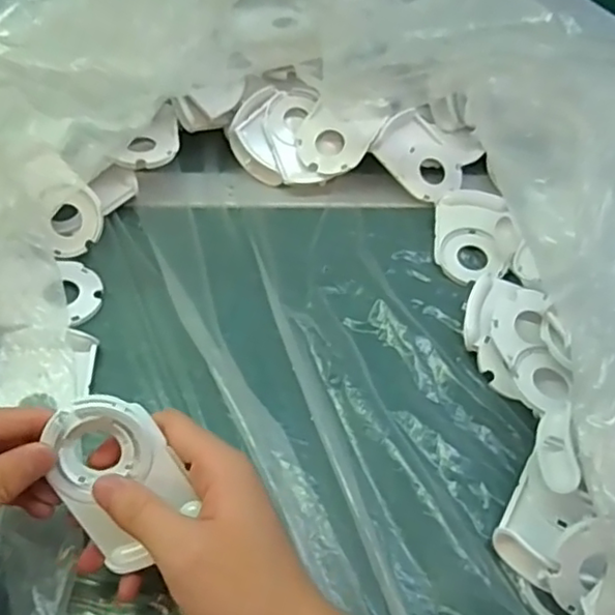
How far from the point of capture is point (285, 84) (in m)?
0.55

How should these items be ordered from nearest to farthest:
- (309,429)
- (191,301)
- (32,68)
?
(32,68), (309,429), (191,301)

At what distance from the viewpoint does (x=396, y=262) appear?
0.49 meters

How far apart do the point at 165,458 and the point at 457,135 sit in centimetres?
38.7

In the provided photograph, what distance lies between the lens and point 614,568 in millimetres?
286

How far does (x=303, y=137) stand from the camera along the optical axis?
1.728 feet

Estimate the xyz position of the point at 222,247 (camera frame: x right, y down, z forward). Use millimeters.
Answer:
(-63, -44, 475)

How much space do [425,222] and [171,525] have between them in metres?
0.33

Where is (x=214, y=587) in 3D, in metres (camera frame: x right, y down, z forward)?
(-0.038, 0.114, 0.262)

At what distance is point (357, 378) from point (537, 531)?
13.4 centimetres

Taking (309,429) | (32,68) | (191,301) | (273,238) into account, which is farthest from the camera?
(273,238)

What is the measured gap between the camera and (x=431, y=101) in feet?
1.79

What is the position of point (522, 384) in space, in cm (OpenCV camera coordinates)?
(13.1, 4.7, 39.2)

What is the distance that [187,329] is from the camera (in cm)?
42.1

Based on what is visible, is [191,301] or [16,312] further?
[191,301]

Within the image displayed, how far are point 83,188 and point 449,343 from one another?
0.28m

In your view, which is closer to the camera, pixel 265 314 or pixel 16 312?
pixel 16 312

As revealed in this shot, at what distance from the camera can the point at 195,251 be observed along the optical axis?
1.540 ft

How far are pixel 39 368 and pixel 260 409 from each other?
135mm

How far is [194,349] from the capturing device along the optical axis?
0.41 meters

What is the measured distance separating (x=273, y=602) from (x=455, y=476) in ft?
0.49

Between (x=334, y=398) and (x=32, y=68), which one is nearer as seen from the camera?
(x=32, y=68)

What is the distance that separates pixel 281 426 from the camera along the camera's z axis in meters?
0.39
